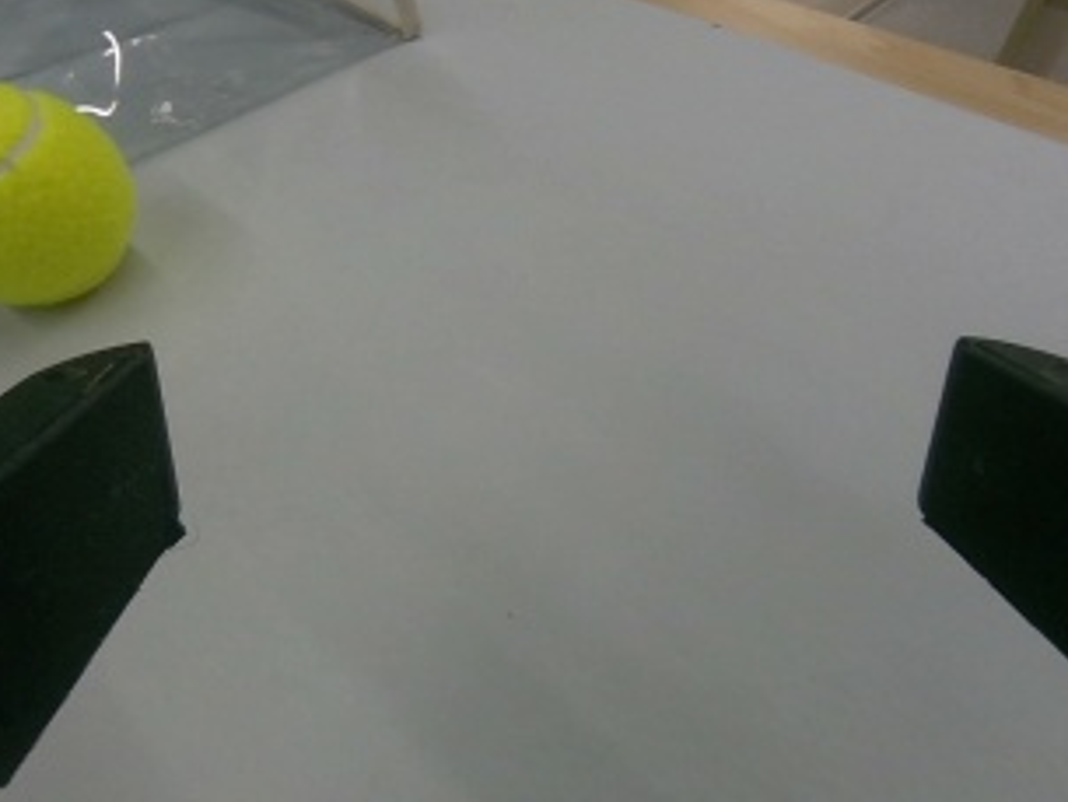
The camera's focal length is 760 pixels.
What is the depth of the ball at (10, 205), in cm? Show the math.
Physical span ~ 6.3 cm
Edge pixels: (10, 85), (10, 302)
Span in the image = 302 - 85 = 217 px
Depth = focal length * physical span / span in the image = 760 * 6.3 / 217 = 22.1 cm
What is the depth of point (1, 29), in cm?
39.2
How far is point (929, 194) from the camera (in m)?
0.292
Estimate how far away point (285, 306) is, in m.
0.255
